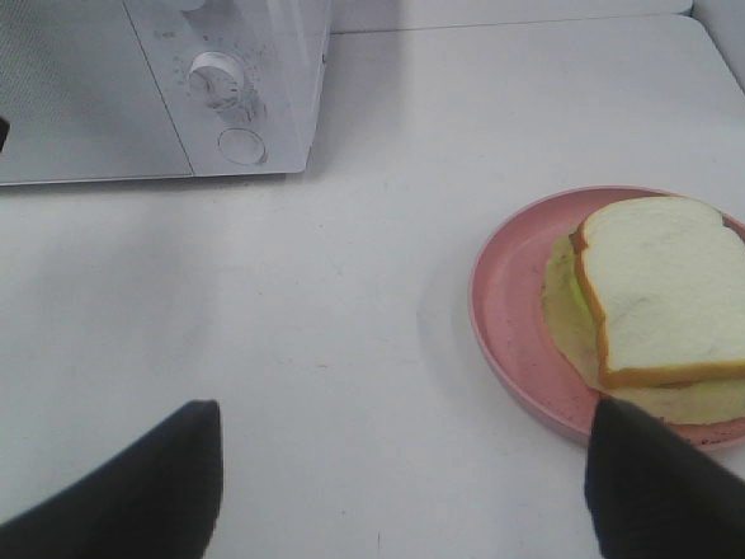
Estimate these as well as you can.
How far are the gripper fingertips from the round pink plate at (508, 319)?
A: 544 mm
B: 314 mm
B
